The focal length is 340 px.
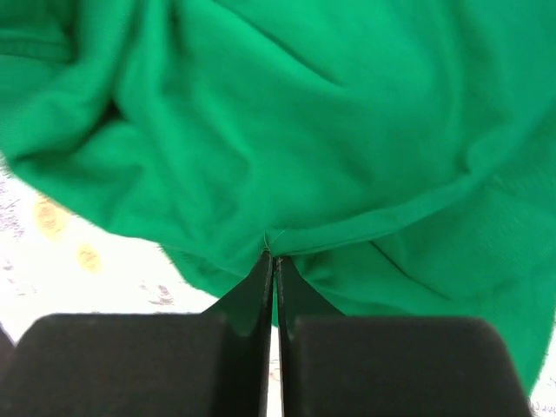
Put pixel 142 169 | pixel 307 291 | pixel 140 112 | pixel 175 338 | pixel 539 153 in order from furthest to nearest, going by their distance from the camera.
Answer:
pixel 142 169
pixel 140 112
pixel 539 153
pixel 307 291
pixel 175 338

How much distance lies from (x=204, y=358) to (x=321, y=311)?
53 millimetres

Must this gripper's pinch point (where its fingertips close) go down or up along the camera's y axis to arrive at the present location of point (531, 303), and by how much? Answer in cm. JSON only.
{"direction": "down", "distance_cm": 2.1}

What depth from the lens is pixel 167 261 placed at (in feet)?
0.696

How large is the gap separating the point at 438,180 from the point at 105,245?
0.205 m

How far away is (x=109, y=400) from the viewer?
2.9cm

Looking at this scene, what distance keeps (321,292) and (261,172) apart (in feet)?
0.220

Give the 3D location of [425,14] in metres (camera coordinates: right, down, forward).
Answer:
(0.057, -0.077, 0.131)

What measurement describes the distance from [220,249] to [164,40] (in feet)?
0.318

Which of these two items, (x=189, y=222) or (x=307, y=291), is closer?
(x=307, y=291)

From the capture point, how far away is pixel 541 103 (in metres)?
0.130

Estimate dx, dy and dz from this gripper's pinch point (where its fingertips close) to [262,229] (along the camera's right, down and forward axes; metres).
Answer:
(-0.006, -0.011, 0.011)

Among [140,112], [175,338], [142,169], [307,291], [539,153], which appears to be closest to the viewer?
[175,338]

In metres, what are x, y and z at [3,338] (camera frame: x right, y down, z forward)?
(-0.225, 0.103, 0.277)

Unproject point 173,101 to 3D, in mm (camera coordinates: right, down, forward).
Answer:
(-48, -50, 154)

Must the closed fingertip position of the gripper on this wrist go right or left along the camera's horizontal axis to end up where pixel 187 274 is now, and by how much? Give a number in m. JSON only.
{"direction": "left", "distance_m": 0.051}

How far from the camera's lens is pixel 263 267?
118 millimetres

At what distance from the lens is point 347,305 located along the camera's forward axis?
0.172 meters

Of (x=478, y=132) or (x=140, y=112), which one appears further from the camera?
(x=140, y=112)

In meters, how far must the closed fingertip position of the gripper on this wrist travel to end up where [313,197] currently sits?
0.031

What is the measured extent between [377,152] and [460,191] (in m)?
0.038

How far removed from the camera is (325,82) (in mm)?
135

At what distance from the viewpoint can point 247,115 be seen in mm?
156

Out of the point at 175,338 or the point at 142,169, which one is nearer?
the point at 175,338

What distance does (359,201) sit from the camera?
0.148 metres

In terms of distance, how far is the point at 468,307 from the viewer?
0.155m

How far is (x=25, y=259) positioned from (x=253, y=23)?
242 mm
